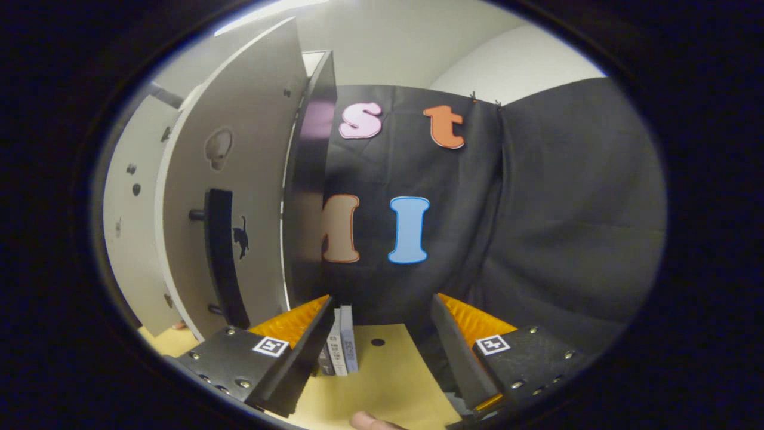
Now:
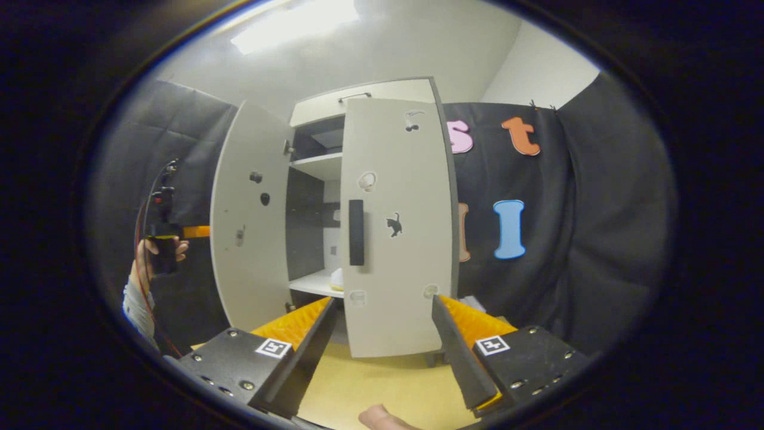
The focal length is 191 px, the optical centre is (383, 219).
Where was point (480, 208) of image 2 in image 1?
[374, 203]
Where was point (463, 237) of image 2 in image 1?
[349, 234]
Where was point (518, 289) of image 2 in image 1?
[419, 297]
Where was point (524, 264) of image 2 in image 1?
[424, 271]
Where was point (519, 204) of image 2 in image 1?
[424, 203]
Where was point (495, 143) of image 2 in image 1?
[408, 130]
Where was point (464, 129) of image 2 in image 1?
[376, 112]
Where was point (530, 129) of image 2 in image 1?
[458, 120]
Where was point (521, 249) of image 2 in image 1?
[422, 254]
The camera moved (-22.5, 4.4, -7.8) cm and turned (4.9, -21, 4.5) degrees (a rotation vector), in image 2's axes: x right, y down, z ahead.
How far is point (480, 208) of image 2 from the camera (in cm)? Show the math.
In image 1: (374, 203)
Lens distortion: too large to triangulate
Depth ≈ 83.4 cm
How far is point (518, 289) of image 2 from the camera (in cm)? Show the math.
In image 1: (419, 297)
Lens distortion: too large to triangulate
Depth ≈ 75.7 cm
